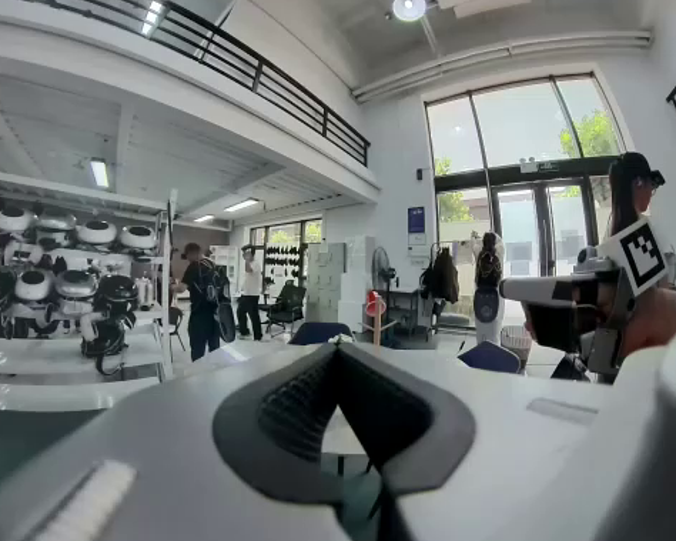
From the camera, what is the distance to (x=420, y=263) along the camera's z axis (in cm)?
354.5

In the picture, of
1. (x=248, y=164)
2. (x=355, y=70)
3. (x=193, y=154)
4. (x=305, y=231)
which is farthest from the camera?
(x=305, y=231)

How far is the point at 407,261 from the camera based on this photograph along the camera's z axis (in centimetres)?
367.0

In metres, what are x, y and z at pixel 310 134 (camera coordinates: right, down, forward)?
(-0.349, -1.667, 2.313)

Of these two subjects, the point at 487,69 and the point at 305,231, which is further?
the point at 305,231

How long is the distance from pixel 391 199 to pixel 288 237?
125.26 inches

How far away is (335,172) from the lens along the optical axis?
9.527 feet

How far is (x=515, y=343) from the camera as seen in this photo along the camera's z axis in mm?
1955

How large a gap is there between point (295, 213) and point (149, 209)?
13.153 ft

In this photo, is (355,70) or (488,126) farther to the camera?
(355,70)

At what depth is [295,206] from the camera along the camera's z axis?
5.238 meters

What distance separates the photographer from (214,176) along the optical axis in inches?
127.81

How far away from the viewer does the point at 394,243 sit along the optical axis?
12.527 ft

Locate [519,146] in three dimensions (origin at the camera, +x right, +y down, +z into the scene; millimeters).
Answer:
(3172, -2024, 2650)

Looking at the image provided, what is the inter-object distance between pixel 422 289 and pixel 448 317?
0.774 meters

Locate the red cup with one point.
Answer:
(375,304)

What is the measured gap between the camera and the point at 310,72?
2.759m

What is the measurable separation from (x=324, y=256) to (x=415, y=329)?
2.142 meters
